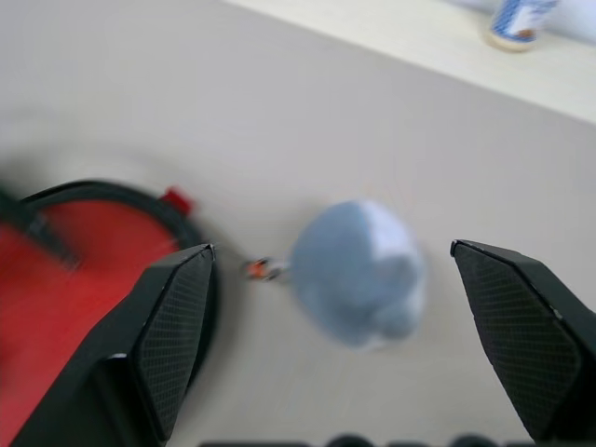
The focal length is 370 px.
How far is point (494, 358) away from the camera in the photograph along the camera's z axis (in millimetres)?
85

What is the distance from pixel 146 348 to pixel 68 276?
0.19 m

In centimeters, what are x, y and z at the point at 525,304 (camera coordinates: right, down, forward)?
(4.7, 1.6, 7.3)

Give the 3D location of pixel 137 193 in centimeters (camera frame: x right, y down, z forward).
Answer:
(-10.9, -2.1, 25.6)

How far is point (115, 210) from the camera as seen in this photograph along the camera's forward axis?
0.799 feet

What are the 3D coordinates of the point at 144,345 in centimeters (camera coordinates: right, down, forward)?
(-2.5, 2.1, 6.2)

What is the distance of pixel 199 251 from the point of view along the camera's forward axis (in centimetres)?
9.7

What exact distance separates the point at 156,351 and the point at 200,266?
3.1 cm

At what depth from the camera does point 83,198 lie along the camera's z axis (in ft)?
0.81

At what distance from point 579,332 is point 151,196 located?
0.25m

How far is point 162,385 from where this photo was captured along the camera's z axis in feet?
0.22

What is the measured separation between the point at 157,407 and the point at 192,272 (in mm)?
30

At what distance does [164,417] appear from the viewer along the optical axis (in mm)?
69

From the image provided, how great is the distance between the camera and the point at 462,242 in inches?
4.09

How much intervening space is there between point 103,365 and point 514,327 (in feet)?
0.26

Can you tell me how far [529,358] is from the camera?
7.2 centimetres

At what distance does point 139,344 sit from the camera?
61mm
